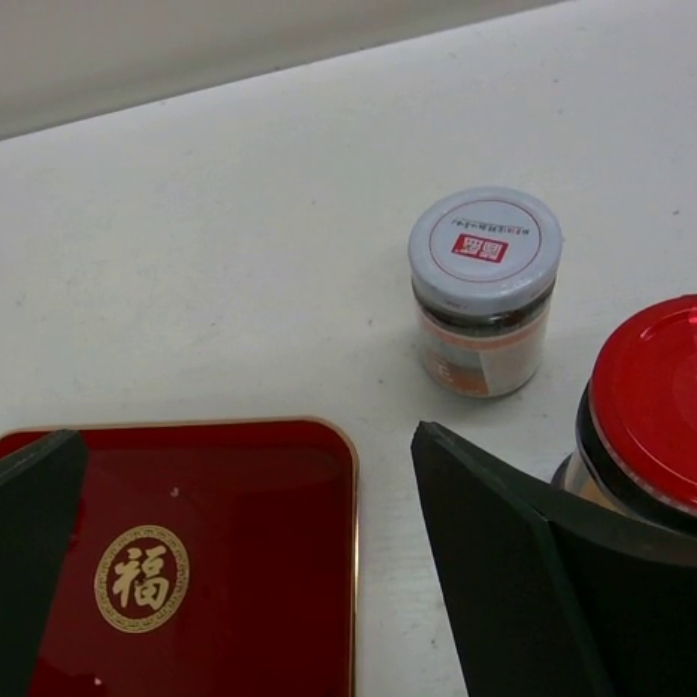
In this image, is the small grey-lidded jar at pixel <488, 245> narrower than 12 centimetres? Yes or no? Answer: yes
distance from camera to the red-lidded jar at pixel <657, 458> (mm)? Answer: 150 millimetres.
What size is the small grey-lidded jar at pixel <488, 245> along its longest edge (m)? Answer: Roughly 0.103 metres at its longest.
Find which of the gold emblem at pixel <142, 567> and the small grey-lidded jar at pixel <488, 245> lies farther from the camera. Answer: It would be the gold emblem.
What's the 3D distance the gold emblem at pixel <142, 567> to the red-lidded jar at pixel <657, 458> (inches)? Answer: Close to 9.9 inches.
